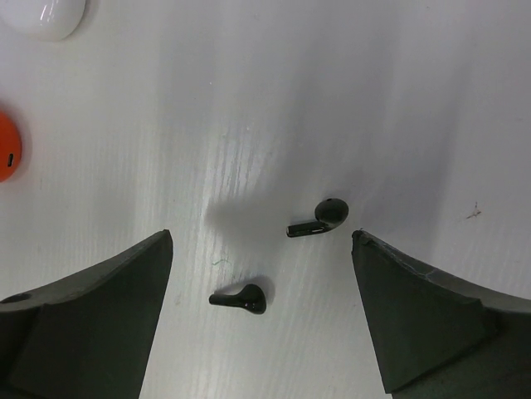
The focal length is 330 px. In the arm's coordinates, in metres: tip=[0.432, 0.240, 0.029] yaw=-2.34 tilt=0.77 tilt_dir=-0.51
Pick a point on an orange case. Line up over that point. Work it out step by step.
Orange case: pixel (10, 137)
Where the gripper would land: (269, 229)
Offset right in the picture: about -0.151 m
Offset up in the picture: about 0.047 m
Picture right, in the arm's axes = (cos(yaw), sin(yaw)) = (cos(-2.34), sin(-2.34)) = (-0.696, -0.718)
Picture up, in the arm's axes = (-sin(yaw), cos(yaw)) = (0.718, -0.696)
Move = offset right * picture right + offset up * picture up = -0.151 * (-0.696, -0.718) + 0.047 * (0.718, -0.696) = (0.139, 0.076) m
New position = tip + move = (0.432, 0.240) + (0.139, 0.076) = (0.571, 0.316) m
Distance to move = sqrt(0.139^2 + 0.076^2) = 0.158 m
Lined up already (within 0.02 m)? 0.158 >= 0.02, so no
